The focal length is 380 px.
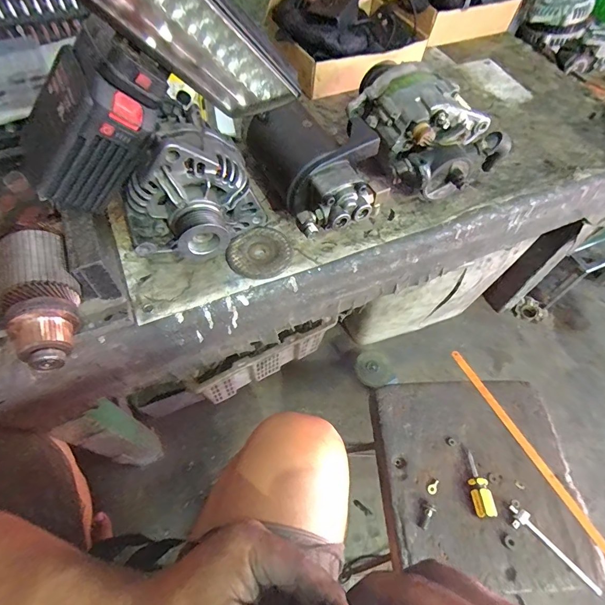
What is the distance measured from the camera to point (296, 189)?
1.711 ft

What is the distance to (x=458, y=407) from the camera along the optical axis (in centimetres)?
52.6

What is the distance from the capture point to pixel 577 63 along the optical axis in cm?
91.1

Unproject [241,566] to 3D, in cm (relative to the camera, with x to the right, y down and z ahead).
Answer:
(-3.9, 16.8, 23.6)

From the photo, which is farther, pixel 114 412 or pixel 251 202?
pixel 114 412

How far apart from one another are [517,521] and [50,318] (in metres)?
0.565

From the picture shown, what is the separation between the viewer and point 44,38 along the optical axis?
0.722m

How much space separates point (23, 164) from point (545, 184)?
857 mm

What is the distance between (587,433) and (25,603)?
122.0 cm

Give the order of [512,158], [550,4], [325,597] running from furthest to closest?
[550,4] → [512,158] → [325,597]

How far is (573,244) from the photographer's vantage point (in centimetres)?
88.3

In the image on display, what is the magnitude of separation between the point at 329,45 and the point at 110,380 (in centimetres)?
69.1

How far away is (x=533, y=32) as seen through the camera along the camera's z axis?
0.993 metres

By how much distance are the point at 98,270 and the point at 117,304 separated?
0.061 metres

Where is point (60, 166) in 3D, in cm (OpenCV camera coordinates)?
(-24.6, -13.8, 38.2)

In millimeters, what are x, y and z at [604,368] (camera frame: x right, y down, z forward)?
(914, 201, 1139)

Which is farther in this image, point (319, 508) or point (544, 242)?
point (544, 242)

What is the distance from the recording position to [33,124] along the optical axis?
20.32 inches

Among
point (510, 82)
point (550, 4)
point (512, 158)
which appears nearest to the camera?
point (512, 158)

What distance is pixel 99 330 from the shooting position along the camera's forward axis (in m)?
0.458

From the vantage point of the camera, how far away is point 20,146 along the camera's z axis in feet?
1.790

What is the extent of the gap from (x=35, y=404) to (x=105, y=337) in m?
0.133

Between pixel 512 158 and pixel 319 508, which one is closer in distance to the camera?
pixel 319 508
